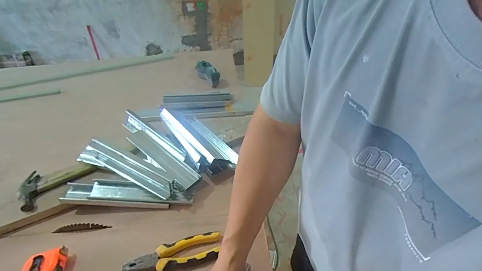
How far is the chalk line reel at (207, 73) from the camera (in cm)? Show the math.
Opposite edges: (196, 64), (219, 81)
True size: about 11.9 cm
Apparent size = sqrt((219 - 196)^2 + (81 - 64)^2) = 29 px
Focal length: about 260 px
Distance from the camera = focal length * true size / apparent size = 260 * 11.9 / 29 = 106.7 cm
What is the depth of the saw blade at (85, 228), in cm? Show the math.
Opposite edges: (51, 232), (112, 226)
True size: about 13.7 cm
Apparent size = sqrt((112 - 51)^2 + (232 - 226)^2) = 61 px
Distance from the camera = focal length * true size / apparent size = 260 * 13.7 / 61 = 58.4 cm
